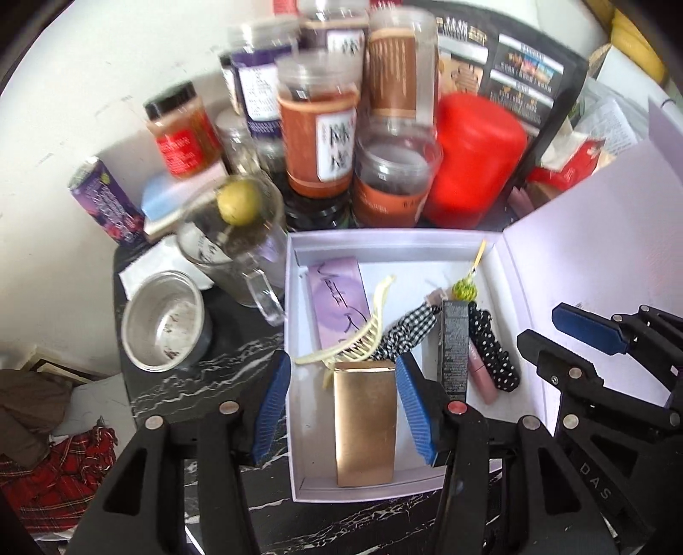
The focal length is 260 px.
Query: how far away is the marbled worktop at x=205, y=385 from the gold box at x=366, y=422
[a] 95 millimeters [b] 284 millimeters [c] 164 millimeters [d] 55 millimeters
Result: [c] 164 millimeters
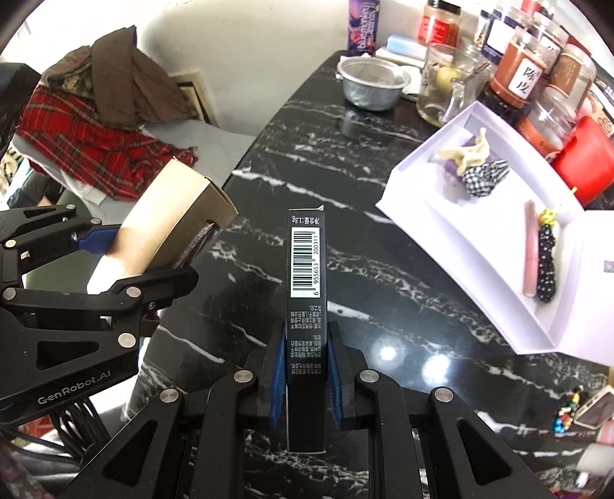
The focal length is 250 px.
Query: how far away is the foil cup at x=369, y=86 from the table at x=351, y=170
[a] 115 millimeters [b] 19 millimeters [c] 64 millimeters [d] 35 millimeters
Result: [a] 115 millimeters
